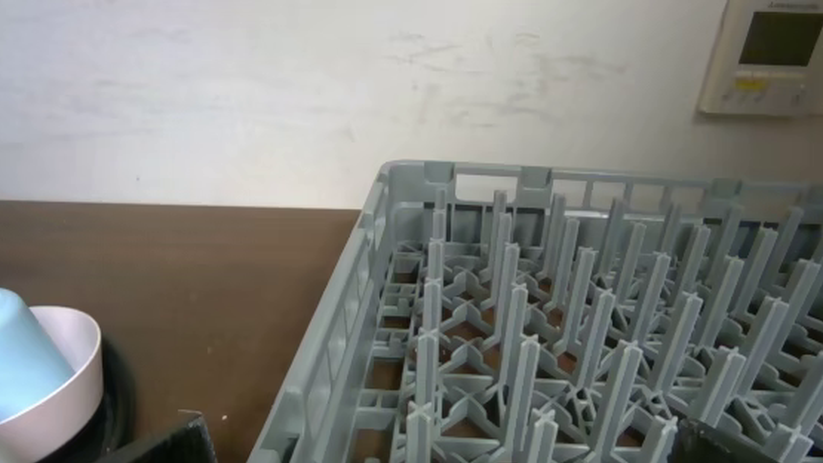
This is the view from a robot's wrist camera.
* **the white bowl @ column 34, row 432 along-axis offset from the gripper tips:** 126 mm
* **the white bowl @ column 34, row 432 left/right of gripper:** Left
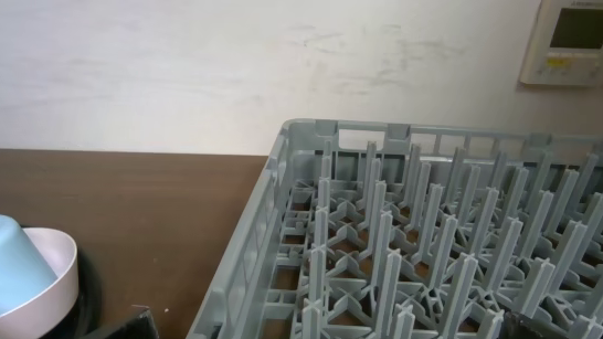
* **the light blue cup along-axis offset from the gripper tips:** 140 mm
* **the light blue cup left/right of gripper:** Left
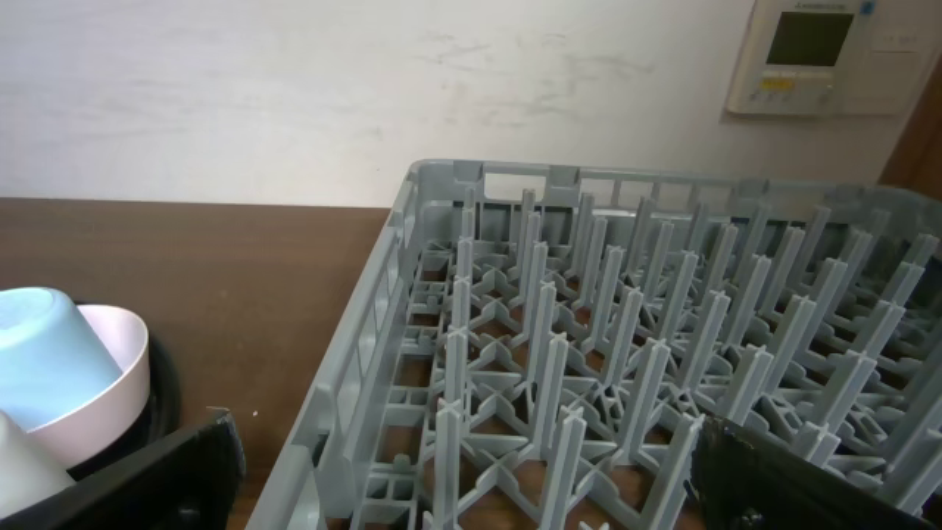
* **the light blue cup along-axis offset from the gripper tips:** 143 mm
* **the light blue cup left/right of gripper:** Left
